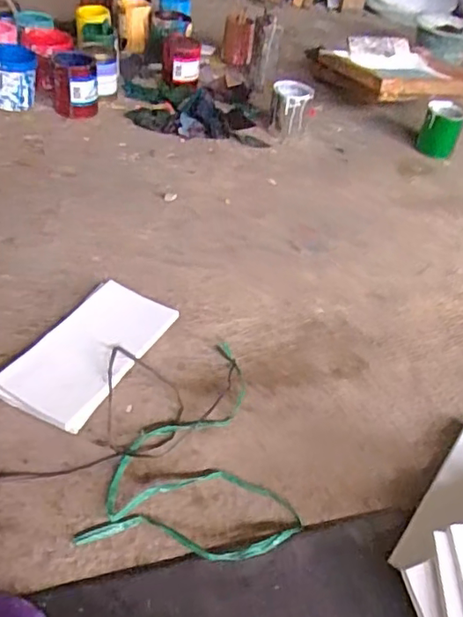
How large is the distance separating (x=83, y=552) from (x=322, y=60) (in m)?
1.44

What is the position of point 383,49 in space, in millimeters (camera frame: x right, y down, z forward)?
(453, -772, 1573)

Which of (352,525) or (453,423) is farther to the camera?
(453,423)

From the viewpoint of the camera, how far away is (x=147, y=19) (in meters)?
1.62

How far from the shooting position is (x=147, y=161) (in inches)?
50.54

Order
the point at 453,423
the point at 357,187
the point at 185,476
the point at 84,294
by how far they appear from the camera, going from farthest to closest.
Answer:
the point at 357,187
the point at 84,294
the point at 453,423
the point at 185,476

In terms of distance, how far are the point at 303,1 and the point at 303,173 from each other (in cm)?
119.3

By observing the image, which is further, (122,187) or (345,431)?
(122,187)

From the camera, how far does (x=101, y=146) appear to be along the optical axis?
50.86 inches

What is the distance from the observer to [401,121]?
147.8 cm

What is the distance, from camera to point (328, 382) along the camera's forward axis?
866 millimetres

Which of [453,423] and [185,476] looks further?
[453,423]

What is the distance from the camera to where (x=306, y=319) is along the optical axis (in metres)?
0.97

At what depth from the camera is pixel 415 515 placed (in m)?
0.71

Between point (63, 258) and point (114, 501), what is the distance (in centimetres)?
48.3

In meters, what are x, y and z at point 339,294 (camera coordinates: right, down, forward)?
(0.202, -0.027, 1.019)

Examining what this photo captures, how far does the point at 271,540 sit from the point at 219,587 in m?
0.08

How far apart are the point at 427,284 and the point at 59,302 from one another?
0.69 metres

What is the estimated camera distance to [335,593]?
0.66 meters

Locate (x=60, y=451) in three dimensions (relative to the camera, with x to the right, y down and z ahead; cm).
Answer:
(-22.6, 18.9, 75.7)

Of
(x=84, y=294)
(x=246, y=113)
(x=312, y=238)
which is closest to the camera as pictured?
(x=84, y=294)

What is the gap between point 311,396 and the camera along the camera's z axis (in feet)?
2.78

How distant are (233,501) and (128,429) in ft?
0.58
